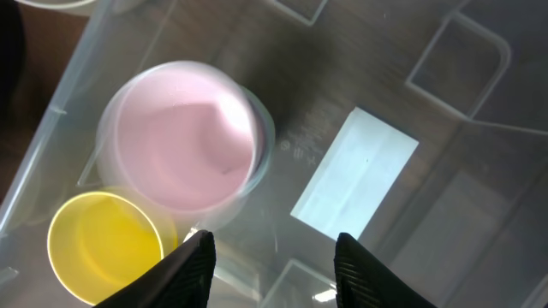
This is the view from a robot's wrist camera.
To keep clear of the pink cup seen at (177, 129), should the operator jog the gripper to the left or right, as seen in the camera image?
right
If the yellow cup seen at (109, 240) were slid straight up to the top edge of the photo, would it still be in the left half?
yes
Starting from the middle of the photo, should the arm slide right or left to avoid the yellow cup seen at (109, 240)?
right
Would the centre of the photo get closer to the pink cup seen at (177, 129) if the pink cup seen at (177, 129) were nudged slightly rightward?
yes
